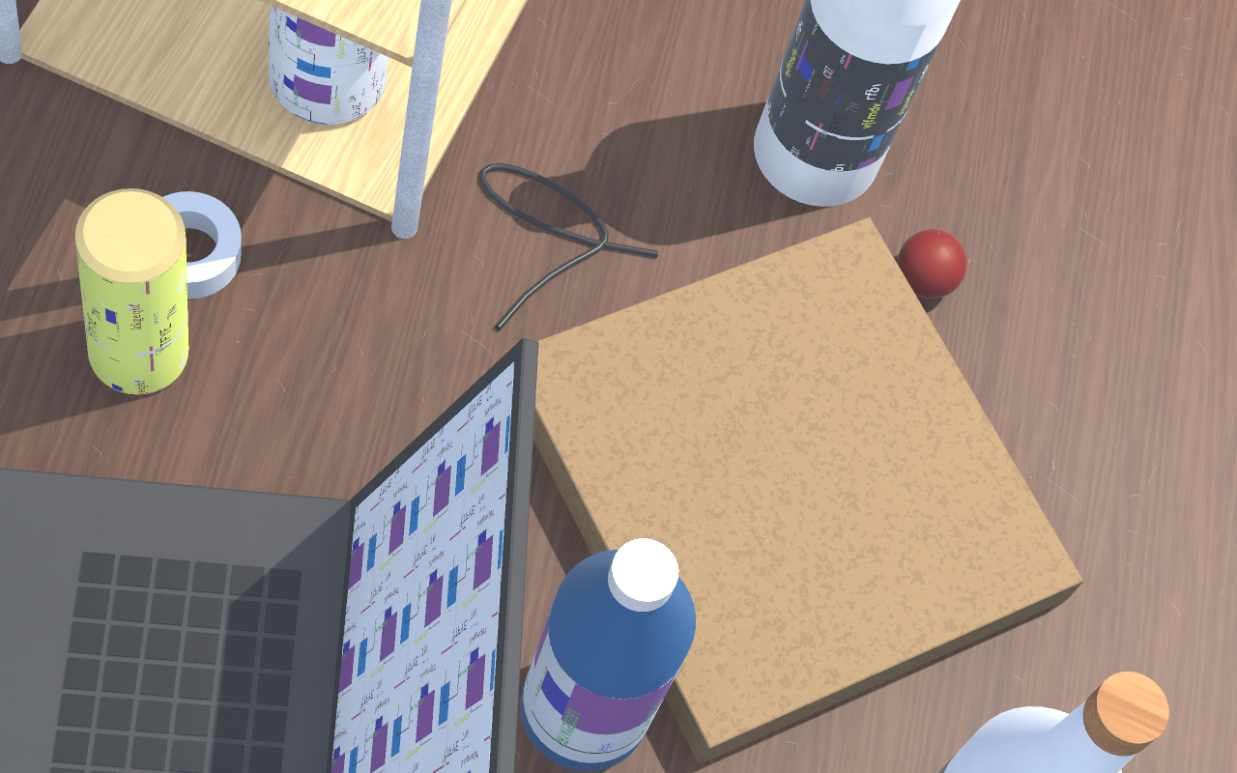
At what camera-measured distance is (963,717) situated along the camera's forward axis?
4.107 feet

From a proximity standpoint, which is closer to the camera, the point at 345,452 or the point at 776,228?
the point at 345,452

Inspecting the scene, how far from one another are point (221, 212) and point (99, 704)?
285 mm

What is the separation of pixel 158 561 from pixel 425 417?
0.17m

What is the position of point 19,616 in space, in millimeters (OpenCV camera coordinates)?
(-301, 116, 1186)

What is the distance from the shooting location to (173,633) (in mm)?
1193

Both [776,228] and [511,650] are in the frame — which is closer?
[511,650]

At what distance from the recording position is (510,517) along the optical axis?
1.03 metres

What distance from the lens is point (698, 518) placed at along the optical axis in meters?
1.25

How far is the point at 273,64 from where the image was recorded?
4.325 ft

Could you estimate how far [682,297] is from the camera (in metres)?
1.30

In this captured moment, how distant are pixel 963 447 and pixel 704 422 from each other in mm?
144

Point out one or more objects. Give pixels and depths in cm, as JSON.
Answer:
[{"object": "box", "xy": [796, 480], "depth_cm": 126.4}, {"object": "bottle", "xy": [607, 655], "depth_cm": 107.7}]

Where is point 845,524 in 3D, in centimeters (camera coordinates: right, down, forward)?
(12.1, 7.3, 125.7)

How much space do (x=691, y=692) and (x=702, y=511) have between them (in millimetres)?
101

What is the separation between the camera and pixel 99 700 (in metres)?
1.17

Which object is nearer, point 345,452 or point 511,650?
point 511,650

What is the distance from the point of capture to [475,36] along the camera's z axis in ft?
4.55
